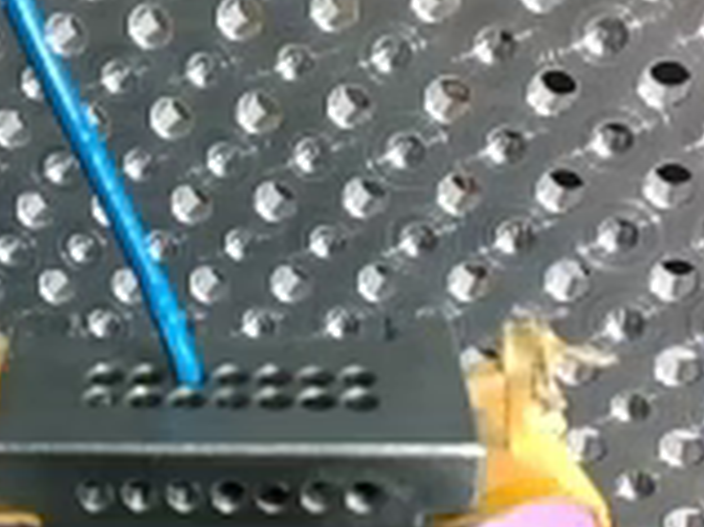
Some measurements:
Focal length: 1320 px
### Tell me how far it is between the spot at (179,6) and the spot at (188,250). Answer in cm. Return JSON.
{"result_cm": 6}

### Tell me how far it is between the spot at (365,174) and the spot at (675,396). Answer in cm. Return JSON.
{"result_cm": 8}

### Tell me how far it is between the spot at (697,272) and the spot at (254,272). Answer in cm. Return JSON.
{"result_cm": 9}

### Depth of the spot at (675,396) from the viewer in cm? Return JSON.
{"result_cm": 28}

### How far is the spot at (365,174) from me, looking through this camera in cm? Return JSON.
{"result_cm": 28}

### In this picture, how far from the camera is the spot at (179,6) in cm? Return JSON.
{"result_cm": 27}

### what depth is the spot at (697,272) at
Answer in cm. Return JSON.
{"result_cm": 27}

